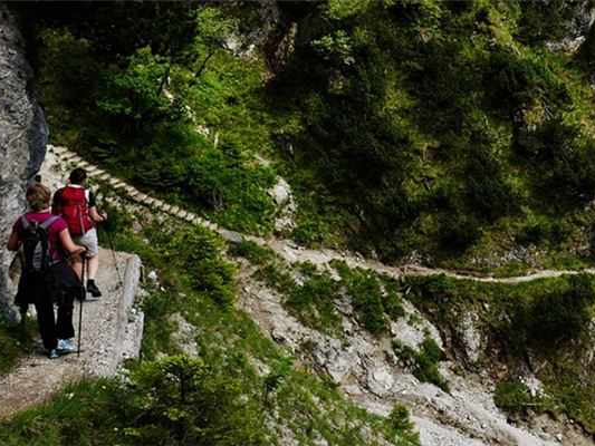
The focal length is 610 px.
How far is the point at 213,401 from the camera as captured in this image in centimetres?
732

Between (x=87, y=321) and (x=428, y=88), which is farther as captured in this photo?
(x=428, y=88)

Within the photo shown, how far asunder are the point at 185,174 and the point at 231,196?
2.07 m

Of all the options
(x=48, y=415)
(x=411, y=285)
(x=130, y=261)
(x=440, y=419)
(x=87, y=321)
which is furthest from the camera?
(x=411, y=285)

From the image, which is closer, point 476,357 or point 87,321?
point 87,321

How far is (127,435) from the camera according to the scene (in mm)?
7215

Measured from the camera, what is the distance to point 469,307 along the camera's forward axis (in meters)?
25.8

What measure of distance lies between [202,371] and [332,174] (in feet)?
67.9

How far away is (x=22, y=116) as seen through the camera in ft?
34.3

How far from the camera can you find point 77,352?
921 centimetres

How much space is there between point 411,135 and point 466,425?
44.2ft

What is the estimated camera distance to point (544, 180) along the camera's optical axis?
29.9 metres

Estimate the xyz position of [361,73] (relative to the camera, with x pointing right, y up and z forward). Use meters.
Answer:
(2.96, 6.98, 28.29)

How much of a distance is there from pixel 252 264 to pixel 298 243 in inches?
120

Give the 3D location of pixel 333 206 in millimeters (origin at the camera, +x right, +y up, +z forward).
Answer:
(1589, 721, 27068)

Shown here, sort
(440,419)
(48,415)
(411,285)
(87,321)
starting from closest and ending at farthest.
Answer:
(48,415), (87,321), (440,419), (411,285)

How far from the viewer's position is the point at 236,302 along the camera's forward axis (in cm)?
2034

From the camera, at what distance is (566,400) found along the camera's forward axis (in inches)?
983

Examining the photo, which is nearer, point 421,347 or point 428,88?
point 421,347

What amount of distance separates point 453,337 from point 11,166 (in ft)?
65.3

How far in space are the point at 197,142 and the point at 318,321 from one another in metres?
8.92

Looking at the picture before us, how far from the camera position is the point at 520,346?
2565cm

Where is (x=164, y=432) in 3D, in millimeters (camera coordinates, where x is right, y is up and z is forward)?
(-1567, -2469, 7146)
